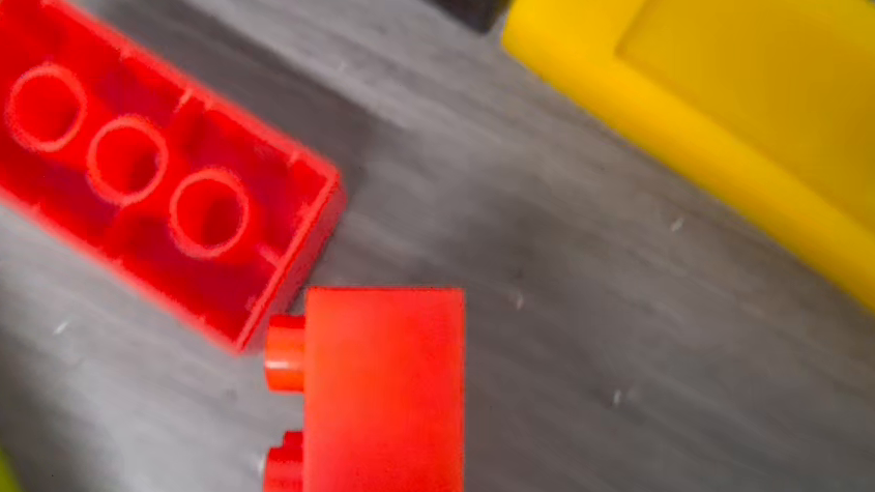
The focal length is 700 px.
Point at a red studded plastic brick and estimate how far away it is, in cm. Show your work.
Location: (101, 144)
Edge pixels: (82, 247), (187, 77)
Apparent span = √((187 - 82)² + (247 - 77)²) = 200 px
Actual span ≈ 3.1 cm
Distance from the camera = focal length · actual span / apparent span = 700 · 3.1 / 200 = 10.8 cm
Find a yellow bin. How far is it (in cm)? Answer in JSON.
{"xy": [785, 102], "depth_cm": 9.0}
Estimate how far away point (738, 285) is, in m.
0.13
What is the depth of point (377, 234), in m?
0.13
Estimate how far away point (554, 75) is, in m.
0.10
